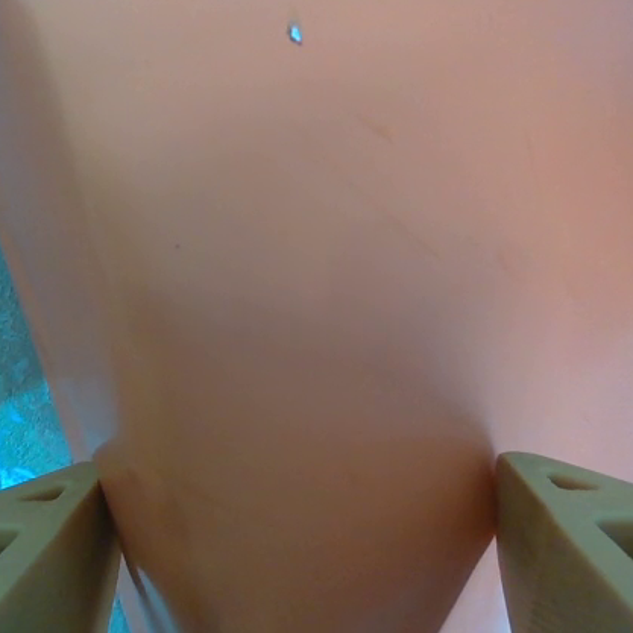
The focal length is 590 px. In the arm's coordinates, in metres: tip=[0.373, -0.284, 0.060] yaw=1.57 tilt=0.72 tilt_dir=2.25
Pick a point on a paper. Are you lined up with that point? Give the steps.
Paper: at (393, 211)
Where the gripper would land if lowered vertically: (301, 483)
Error right in the image ≈ 0.008 m
Error up in the image ≈ 0.043 m
Image right, in the arm's axes = (cos(yaw), sin(yaw)) = (cos(1.57), sin(1.57)) = (0.001, 1.000)
Image up, in the arm's axes = (-sin(yaw), cos(yaw)) = (-1.000, 0.001)
Move = error right * image right + error up * image up = 0.008 * (0.001, 1.000) + 0.043 * (-1.000, 0.001) = (-0.043, 0.008) m
New position = tip + move = (0.373, -0.284) + (-0.043, 0.008) = (0.330, -0.276) m
Distance to move = sqrt((-0.043)^2 + 0.008^2) = 0.044 m
Lined up (within 0.02 m)? 0.044 >= 0.02, so no
